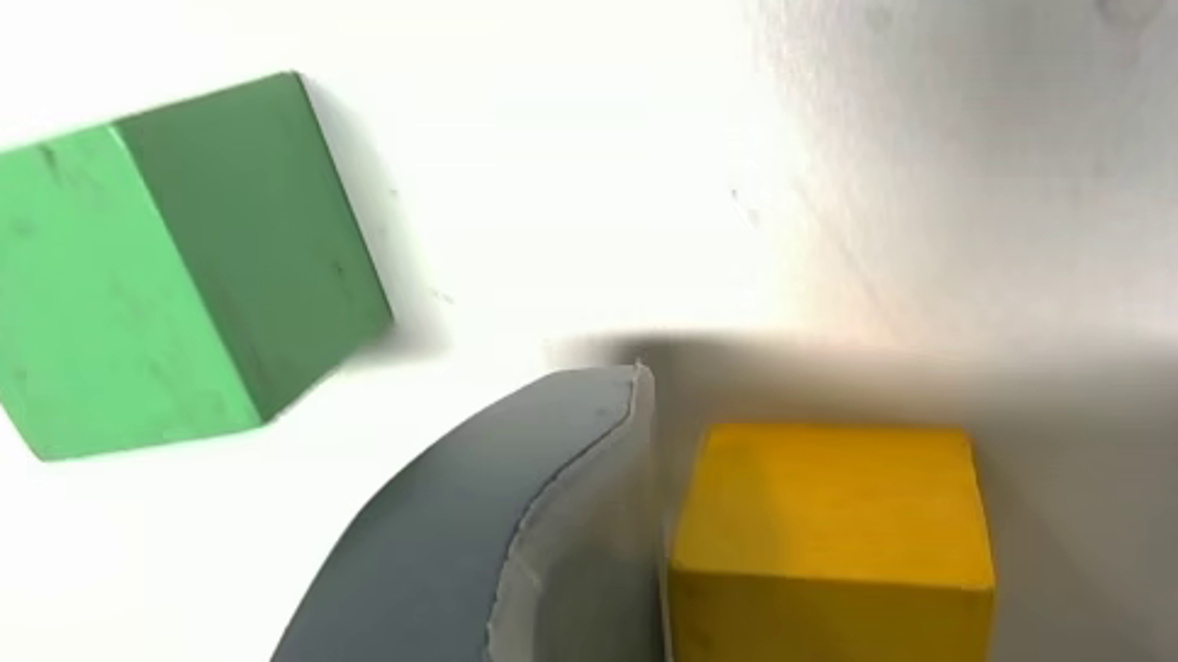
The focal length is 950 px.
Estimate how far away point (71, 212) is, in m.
0.111
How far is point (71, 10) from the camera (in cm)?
14.0
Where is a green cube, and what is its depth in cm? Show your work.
Pixel: (127, 271)
Opposite edges: (97, 125), (187, 439)
Span in the image = sqrt((187 - 97)^2 + (439 - 125)^2) = 327 px
Physical span: about 3.9 cm
Distance from the camera = focal length * physical span / span in the image = 950 * 3.9 / 327 = 11.3 cm
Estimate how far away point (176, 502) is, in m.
0.187
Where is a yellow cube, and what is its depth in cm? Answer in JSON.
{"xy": [833, 595], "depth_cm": 11.6}
